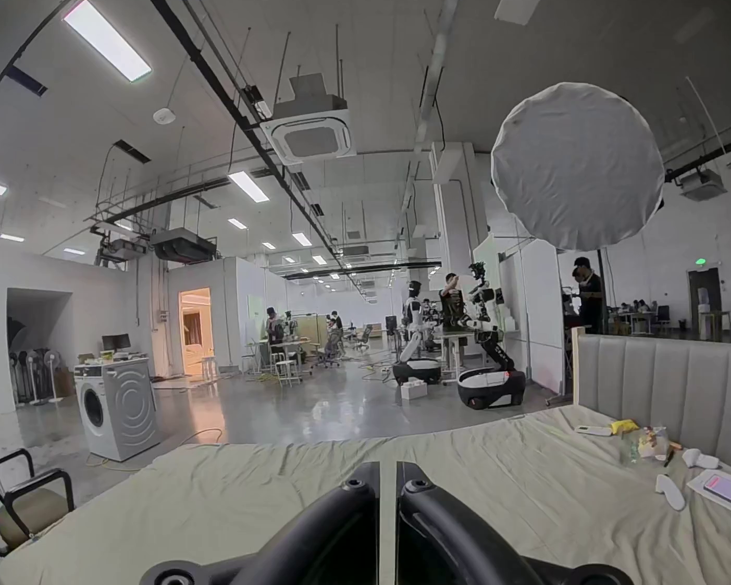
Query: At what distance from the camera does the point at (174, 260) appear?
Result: 660.7 cm
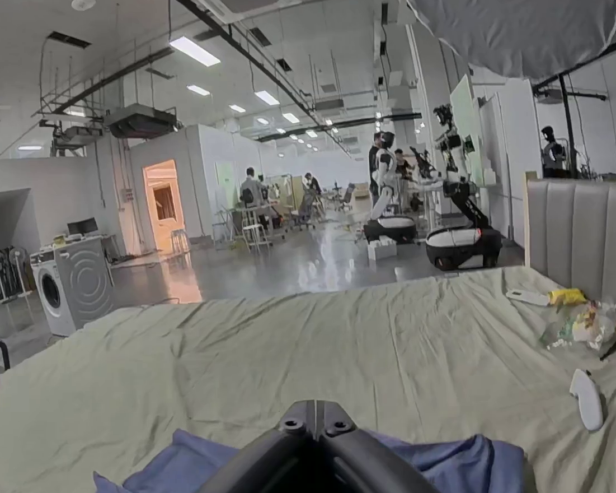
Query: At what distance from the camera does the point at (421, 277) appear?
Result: 274.5 cm
